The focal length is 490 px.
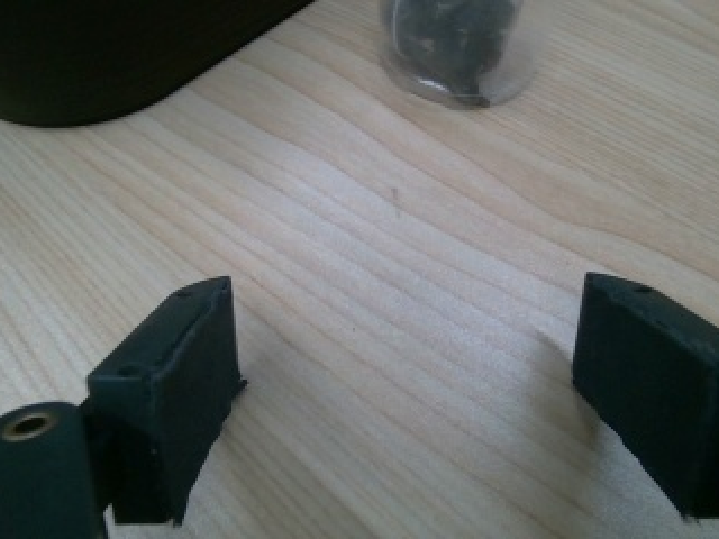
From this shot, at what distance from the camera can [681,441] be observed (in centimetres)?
6.5

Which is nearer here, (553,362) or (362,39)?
(553,362)

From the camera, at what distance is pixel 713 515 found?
6.3 centimetres

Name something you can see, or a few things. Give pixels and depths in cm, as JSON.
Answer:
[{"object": "cup", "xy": [454, 41], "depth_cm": 12.9}]

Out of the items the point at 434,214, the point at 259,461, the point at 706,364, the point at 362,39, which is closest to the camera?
the point at 706,364

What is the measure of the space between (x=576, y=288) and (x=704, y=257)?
0.04 metres

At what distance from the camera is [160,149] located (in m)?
0.14

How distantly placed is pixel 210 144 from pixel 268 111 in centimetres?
2.0

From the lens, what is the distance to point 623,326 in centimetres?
7.6

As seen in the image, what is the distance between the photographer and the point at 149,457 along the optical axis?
2.39 inches

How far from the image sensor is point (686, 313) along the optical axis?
7.3 cm

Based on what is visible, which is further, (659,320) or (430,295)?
(430,295)

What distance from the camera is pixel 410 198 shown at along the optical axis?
12.7cm

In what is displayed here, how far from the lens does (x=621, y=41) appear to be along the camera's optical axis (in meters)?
0.16

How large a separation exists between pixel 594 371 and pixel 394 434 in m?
0.04

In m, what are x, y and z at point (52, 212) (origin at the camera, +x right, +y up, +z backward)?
(-0.079, 0.015, -0.125)

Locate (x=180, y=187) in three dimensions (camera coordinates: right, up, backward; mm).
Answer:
(-47, 22, -129)

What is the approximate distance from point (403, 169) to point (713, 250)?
80mm
